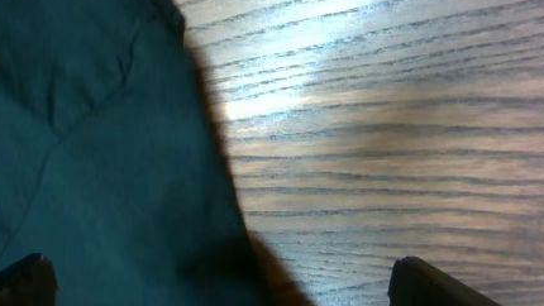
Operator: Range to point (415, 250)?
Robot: ~157 mm
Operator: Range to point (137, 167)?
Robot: ~159 mm
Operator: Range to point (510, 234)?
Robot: ~151 mm
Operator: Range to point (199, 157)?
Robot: ~158 mm
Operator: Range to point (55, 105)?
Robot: ~160 mm
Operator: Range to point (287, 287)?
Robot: ~168 mm
